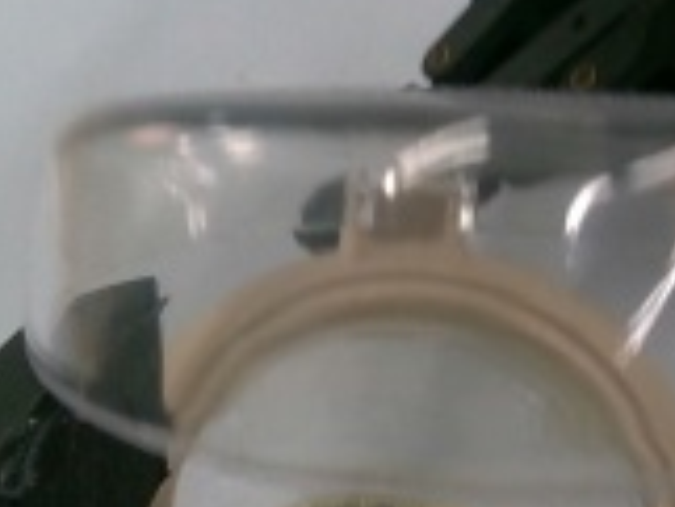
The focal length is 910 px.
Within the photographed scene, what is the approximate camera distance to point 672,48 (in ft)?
0.490

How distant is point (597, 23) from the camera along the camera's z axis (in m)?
0.157

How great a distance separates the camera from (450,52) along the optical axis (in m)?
0.185

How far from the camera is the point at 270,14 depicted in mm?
305

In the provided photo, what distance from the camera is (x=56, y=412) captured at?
0.256ft

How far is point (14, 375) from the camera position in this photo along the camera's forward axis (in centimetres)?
8.4

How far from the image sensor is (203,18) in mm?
303

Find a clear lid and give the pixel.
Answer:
(471, 270)
